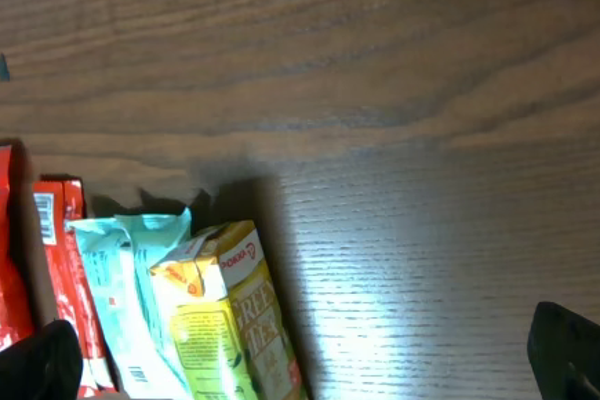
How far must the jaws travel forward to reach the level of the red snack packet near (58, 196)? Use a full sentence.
To be level with the red snack packet near (58, 196), the gripper must still advance 18.0 cm.
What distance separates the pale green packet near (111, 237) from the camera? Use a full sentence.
The depth of the pale green packet near (111, 237) is 26.0 cm.
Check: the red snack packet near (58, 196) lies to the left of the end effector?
yes
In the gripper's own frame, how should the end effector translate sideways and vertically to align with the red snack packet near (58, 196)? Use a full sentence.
The alignment correction needed for the red snack packet near (58, 196) in the tool frame is 14.9 cm left and 5.1 cm down.
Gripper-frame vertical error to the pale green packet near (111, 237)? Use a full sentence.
The up/down offset of the pale green packet near (111, 237) from the tool axis, in the gripper's frame, is 6.4 cm down.
